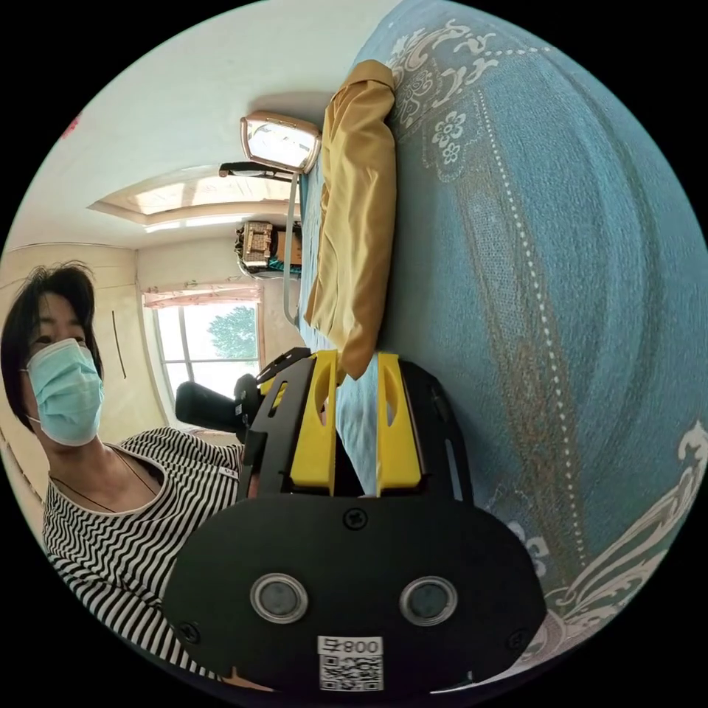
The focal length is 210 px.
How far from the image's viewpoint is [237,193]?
1437 millimetres

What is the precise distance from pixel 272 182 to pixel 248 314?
236.7 cm

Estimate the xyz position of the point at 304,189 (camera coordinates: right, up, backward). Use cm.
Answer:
(-32.3, 103.6, -96.9)

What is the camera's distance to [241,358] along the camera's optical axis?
3.58m

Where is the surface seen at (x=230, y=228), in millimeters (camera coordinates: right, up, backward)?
(-1752, 1825, -2179)

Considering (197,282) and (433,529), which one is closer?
(433,529)

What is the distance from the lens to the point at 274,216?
6.471ft

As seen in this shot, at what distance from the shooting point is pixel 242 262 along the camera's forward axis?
91.29 inches

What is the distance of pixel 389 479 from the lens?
0.06 meters

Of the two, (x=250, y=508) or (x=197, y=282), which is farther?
(x=197, y=282)

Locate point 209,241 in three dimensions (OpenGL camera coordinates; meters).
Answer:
(-2.336, 1.875, -2.426)

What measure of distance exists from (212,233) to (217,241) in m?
0.24

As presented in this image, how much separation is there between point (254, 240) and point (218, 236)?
3.441ft

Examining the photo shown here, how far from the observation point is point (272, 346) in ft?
11.63

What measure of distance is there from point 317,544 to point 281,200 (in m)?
2.60

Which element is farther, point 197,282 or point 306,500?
point 197,282

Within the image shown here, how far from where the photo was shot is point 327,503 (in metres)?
0.05

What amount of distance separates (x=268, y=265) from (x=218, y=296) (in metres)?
1.08

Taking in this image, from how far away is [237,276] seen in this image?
2.83m

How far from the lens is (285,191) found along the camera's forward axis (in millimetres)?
1544

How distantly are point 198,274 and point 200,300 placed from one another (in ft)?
1.40
